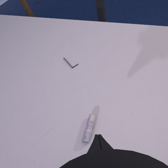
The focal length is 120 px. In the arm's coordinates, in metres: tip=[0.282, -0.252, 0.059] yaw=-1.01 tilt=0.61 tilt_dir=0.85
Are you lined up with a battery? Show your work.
Battery: pixel (89, 128)
Spot straight below the gripper: (104, 146)
Error right in the picture ≈ -0.024 m
Error up in the picture ≈ 0.027 m
Picture right, in the arm's axes = (cos(yaw), sin(yaw)) = (cos(-1.01), sin(-1.01)) = (0.532, -0.847)
Picture up, in the arm's axes = (-sin(yaw), cos(yaw)) = (0.847, 0.532)
Move = error right * picture right + error up * picture up = -0.024 * (0.532, -0.847) + 0.027 * (0.847, 0.532) = (0.010, 0.035) m
Target = tip + move = (0.282, -0.252) + (0.010, 0.035) = (0.292, -0.217) m
Length of the move = sqrt(0.010^2 + 0.035^2) = 0.036 m
Lined up (within 0.02 m)? 0.036 >= 0.02, so no
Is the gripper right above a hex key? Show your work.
Hex key: pixel (69, 64)
Spot straight below the gripper: (104, 146)
Error right in the picture ≈ -0.084 m
Error up in the picture ≈ 0.207 m
Picture right, in the arm's axes = (cos(yaw), sin(yaw)) = (cos(-1.01), sin(-1.01)) = (0.532, -0.847)
Picture up, in the arm's axes = (-sin(yaw), cos(yaw)) = (0.847, 0.532)
Move = error right * picture right + error up * picture up = -0.084 * (0.532, -0.847) + 0.207 * (0.847, 0.532) = (0.131, 0.181) m
Target = tip + move = (0.282, -0.252) + (0.131, 0.181) = (0.413, -0.071) m
Length of the move = sqrt(0.131^2 + 0.181^2) = 0.223 m
Lined up (within 0.02 m)? 0.223 >= 0.02, so no
